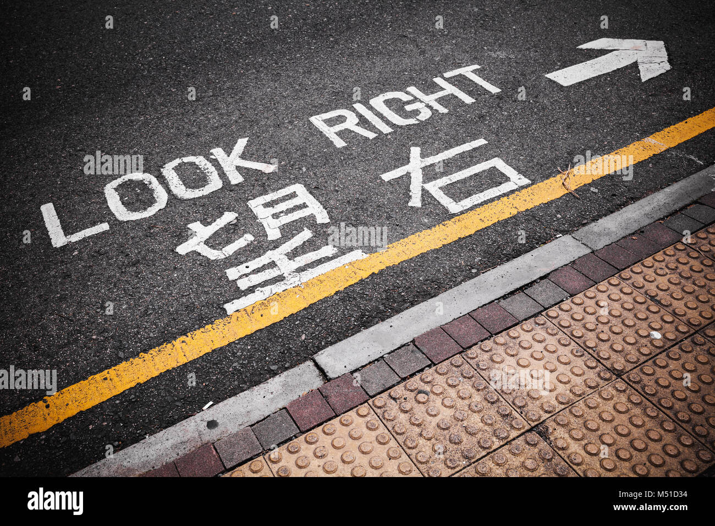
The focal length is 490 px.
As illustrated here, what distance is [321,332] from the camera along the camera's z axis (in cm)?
280

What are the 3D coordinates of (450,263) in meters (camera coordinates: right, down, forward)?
(0.60, 0.00, 3.16)

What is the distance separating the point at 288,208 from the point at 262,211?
186mm

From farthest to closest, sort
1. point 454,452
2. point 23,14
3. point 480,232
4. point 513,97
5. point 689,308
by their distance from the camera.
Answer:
point 23,14
point 513,97
point 480,232
point 689,308
point 454,452

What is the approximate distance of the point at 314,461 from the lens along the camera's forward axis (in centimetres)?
222

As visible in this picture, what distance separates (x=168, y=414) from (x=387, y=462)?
1109 millimetres

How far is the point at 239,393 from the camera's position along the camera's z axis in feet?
8.30

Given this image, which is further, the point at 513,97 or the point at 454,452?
the point at 513,97

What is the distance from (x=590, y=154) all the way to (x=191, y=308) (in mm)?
3186

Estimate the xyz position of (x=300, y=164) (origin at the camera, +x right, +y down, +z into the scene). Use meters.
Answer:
(-0.45, -0.77, 3.86)

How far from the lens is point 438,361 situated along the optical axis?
2588mm

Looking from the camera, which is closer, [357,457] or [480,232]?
[357,457]

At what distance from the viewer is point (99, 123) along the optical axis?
428cm

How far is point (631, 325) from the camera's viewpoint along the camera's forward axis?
2.69 meters

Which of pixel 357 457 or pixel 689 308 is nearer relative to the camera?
pixel 357 457

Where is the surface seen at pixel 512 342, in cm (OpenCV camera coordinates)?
(84, 43, 266)

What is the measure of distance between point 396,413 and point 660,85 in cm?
417

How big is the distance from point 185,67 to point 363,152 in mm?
2272

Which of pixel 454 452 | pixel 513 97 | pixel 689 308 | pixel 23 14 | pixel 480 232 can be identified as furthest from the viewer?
pixel 23 14

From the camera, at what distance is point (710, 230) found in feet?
10.5

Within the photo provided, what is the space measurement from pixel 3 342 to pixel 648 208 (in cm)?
411

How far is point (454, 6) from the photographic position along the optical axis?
589cm

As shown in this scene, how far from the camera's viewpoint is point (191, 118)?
4316 mm
